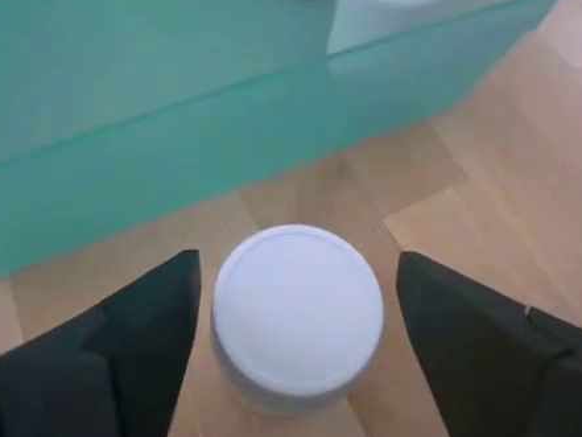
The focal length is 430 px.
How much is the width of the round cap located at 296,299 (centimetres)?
3 cm.

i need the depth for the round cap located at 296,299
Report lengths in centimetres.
9 cm.

